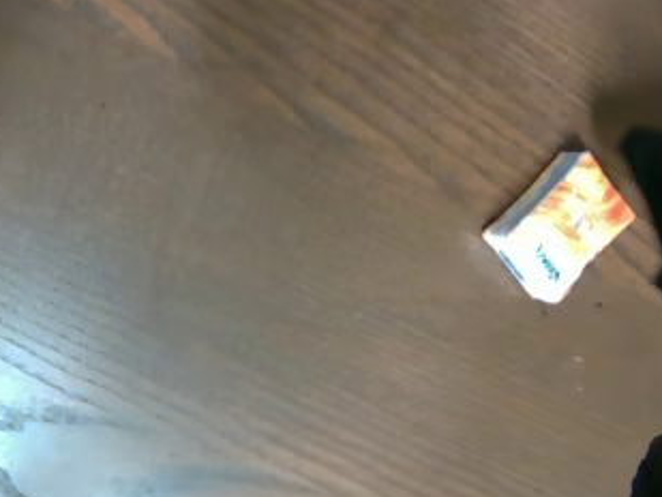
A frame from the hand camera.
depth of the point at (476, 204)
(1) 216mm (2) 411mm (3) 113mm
(2)
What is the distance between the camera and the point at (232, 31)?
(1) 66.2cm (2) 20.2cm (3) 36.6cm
(3)
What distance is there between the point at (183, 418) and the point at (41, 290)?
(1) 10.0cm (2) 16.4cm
(1)
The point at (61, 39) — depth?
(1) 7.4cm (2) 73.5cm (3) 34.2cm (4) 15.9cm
(3)
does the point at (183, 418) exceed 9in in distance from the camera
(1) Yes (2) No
(1)
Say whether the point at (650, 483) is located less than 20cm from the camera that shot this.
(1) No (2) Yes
(2)
